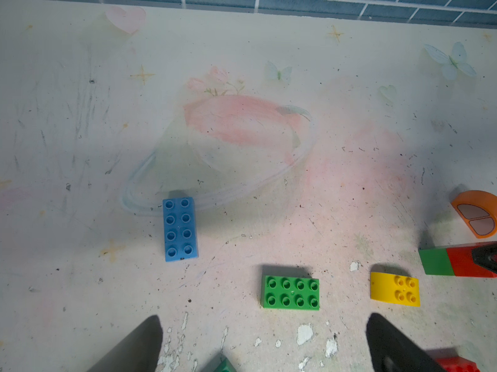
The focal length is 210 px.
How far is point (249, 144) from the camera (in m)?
0.287
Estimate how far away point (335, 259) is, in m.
0.269
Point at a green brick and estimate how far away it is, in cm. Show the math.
Pixel: (294, 293)
Edge pixels: (262, 291), (319, 294)
Size in the image = sqrt((319 - 262)^2 + (294 - 291)^2) = 57 px
Actual size: about 6.4 cm
Depth = focal length * actual size / size in the image = 210 * 6.4 / 57 = 23.6 cm
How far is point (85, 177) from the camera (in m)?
0.239
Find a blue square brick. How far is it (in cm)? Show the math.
Pixel: (178, 208)
Edge pixels: (177, 198), (181, 259)
Size in the image = sqrt((181 - 177)^2 + (259 - 198)^2) = 61 px
Actual size: about 6.2 cm
Depth = focal length * actual size / size in the image = 210 * 6.2 / 61 = 21.3 cm
